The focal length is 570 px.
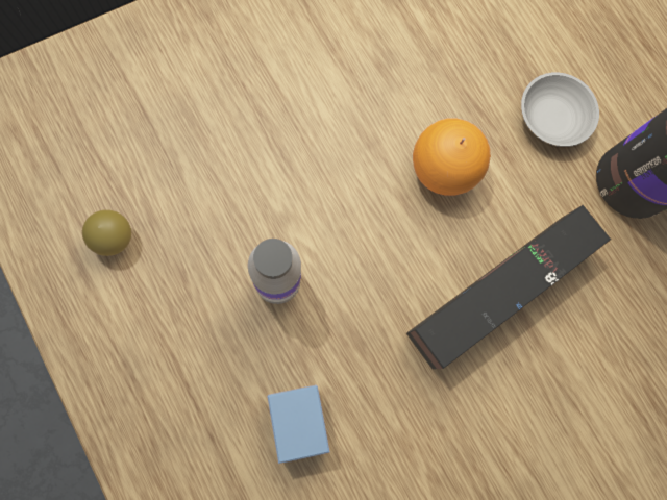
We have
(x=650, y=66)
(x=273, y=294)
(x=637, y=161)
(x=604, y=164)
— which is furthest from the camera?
(x=650, y=66)

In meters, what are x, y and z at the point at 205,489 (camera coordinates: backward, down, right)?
(-0.507, 0.212, -0.113)

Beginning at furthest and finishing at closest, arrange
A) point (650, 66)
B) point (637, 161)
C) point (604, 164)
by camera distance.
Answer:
point (650, 66) → point (604, 164) → point (637, 161)

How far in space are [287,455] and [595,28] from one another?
554 millimetres

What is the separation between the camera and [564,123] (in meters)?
0.601

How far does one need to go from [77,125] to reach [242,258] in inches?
8.46

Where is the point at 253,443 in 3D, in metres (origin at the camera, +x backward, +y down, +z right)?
(-0.517, 0.175, -0.072)

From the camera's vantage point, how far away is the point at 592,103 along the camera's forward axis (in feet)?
1.935

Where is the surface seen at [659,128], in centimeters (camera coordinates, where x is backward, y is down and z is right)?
(-48.7, -10.3, 27.7)

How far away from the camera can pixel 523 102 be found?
22.93 inches

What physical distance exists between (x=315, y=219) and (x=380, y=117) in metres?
0.130

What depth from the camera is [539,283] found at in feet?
1.702

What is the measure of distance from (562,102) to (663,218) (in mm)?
158

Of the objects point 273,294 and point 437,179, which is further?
point 437,179

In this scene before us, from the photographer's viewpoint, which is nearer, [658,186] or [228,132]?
[658,186]

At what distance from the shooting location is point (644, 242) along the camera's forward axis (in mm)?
583

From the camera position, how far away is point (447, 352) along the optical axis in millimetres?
500

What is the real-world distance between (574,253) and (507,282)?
0.234 feet

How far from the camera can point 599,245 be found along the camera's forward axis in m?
0.530

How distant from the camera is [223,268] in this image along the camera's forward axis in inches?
21.65

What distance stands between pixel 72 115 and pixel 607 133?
21.77 inches

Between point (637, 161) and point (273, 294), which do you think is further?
point (637, 161)

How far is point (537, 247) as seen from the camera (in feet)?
1.726
